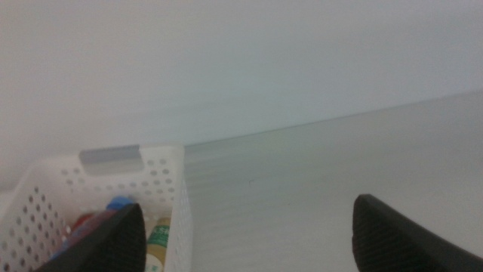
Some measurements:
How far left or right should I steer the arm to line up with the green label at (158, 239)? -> I'd say 0.102 m to the left.
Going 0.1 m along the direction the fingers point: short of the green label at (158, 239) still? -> Yes
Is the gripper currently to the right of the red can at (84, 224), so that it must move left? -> Yes
